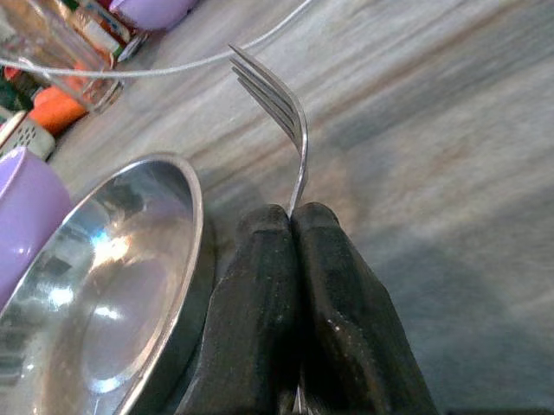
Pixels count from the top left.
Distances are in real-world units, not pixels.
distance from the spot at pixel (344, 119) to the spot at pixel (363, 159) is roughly 0.025 metres
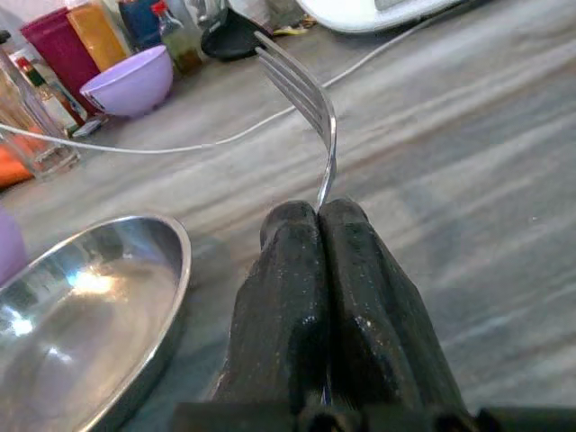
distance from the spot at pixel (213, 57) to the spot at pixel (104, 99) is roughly 0.176 metres
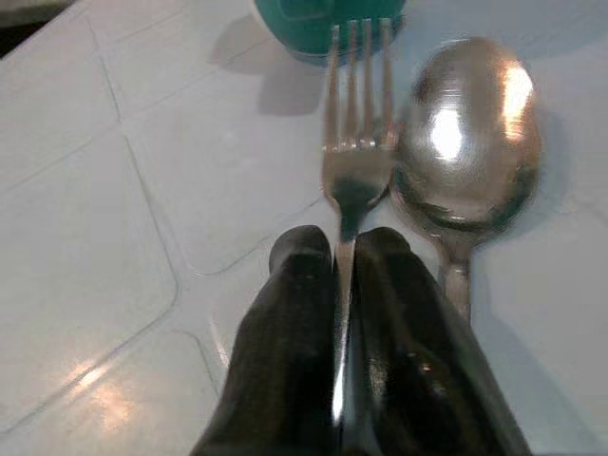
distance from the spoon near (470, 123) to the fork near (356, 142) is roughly 0.035 metres
